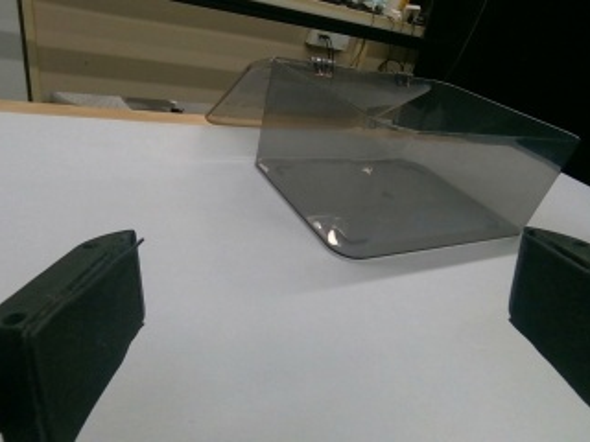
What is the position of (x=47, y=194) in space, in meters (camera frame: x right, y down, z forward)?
(-0.169, -0.018, 0.266)

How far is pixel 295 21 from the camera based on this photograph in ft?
3.715

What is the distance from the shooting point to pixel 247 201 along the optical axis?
1.052 ft

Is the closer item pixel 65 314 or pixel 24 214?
pixel 65 314

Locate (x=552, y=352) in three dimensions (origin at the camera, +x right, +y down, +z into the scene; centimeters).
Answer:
(5.3, 2.7, 8.3)

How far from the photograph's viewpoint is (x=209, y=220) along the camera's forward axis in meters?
0.285

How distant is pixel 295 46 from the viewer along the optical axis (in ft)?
4.943

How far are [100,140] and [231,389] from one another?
27.4 cm

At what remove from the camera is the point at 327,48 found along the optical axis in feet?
5.030

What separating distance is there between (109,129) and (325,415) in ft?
1.078

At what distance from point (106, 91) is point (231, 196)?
1215mm

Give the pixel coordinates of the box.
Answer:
[410, 175]

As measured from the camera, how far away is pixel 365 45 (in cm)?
160.5

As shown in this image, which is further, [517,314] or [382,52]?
[382,52]

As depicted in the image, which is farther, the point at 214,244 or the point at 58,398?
the point at 214,244

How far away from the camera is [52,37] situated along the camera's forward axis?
45.50 inches

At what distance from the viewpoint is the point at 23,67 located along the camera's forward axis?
1.146m

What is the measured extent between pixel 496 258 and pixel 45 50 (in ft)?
4.434
